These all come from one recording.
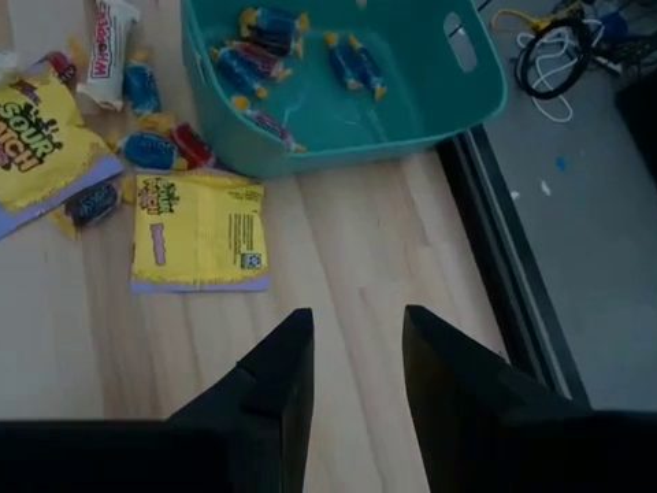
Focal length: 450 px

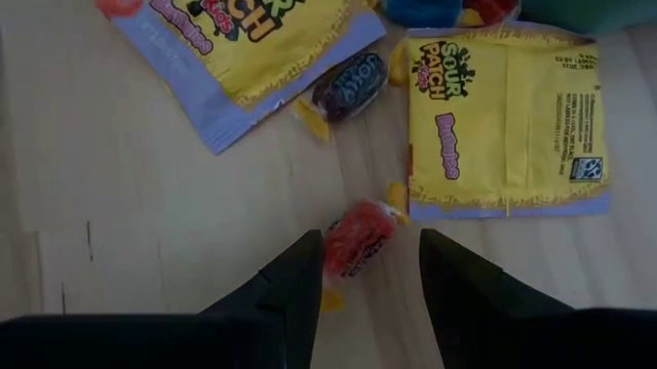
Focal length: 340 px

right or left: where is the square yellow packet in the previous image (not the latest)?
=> left
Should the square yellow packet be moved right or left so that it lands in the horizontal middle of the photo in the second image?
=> left
